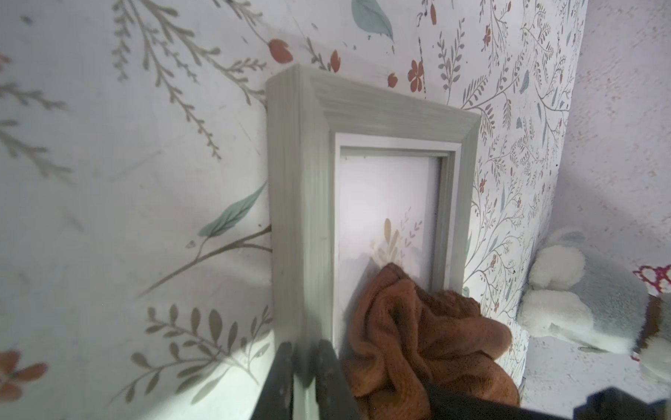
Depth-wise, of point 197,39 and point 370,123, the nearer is point 197,39.
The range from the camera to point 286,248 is 3.5 inches.
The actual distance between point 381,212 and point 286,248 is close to 2.6 inches.
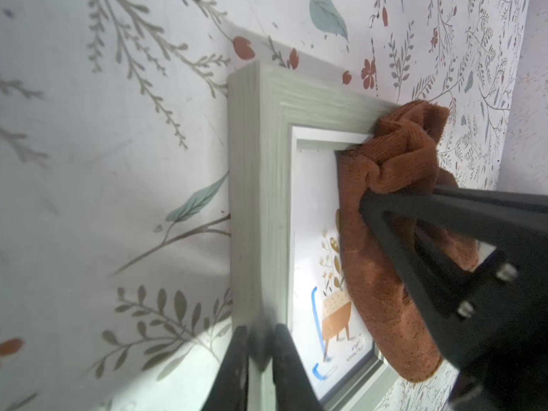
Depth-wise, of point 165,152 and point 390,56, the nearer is point 165,152.
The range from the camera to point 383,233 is 4.9 inches.
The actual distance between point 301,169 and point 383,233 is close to 2.1 inches.
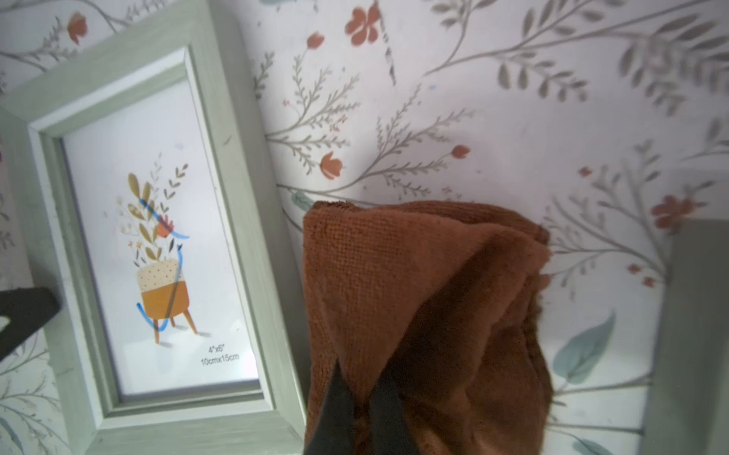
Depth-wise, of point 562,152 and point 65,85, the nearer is point 562,152.
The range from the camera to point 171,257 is 5.6 inches.
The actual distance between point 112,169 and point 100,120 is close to 1.1 inches.
